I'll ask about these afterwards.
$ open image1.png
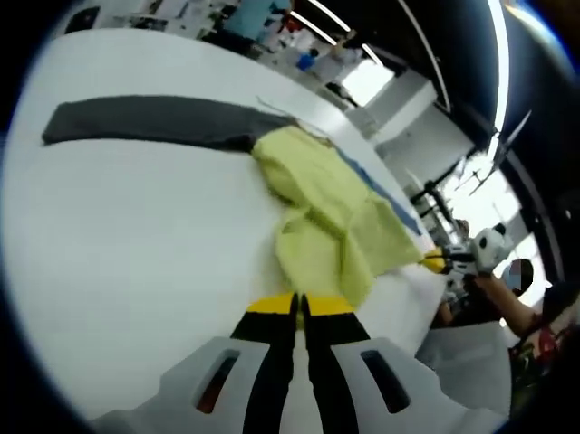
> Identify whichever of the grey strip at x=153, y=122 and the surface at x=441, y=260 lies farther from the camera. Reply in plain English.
It would be the surface at x=441, y=260.
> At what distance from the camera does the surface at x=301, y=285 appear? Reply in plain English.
It's about 150 mm away.
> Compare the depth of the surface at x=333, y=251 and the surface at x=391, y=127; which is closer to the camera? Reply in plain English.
Closer: the surface at x=333, y=251
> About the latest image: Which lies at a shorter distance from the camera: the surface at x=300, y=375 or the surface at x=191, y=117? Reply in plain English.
Pretty sure it's the surface at x=300, y=375.
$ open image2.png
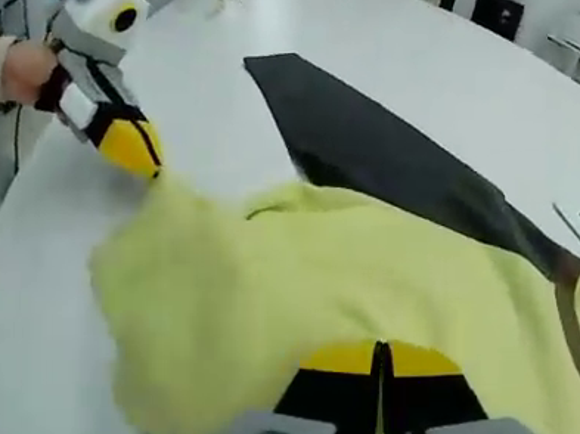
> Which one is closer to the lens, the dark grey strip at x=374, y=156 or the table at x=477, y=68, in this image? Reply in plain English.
The dark grey strip, by the look of it.
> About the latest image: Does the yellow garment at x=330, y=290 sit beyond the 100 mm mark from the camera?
yep
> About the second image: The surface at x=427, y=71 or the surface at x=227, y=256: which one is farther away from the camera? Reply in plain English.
That would be the surface at x=427, y=71.
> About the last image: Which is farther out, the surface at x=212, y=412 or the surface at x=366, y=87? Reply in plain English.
Looks like the surface at x=366, y=87.
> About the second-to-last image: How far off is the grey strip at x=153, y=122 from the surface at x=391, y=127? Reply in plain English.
I'd say 4442 mm.
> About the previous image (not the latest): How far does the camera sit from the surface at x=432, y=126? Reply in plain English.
Looks like 3474 mm.
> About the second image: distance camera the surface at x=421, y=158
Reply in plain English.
The camera is 254 mm from the surface at x=421, y=158.
